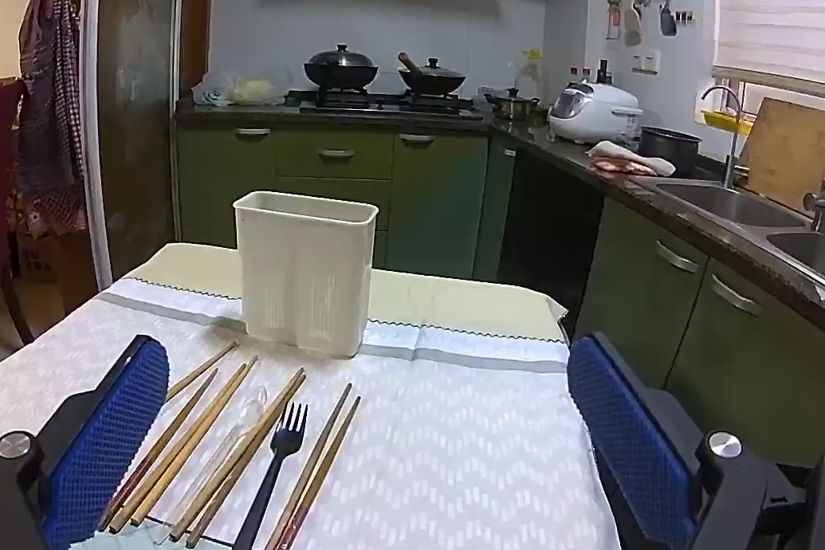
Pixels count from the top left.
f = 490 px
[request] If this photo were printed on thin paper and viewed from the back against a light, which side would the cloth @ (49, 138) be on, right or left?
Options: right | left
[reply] right
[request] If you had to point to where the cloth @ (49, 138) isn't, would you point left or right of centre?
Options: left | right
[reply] right
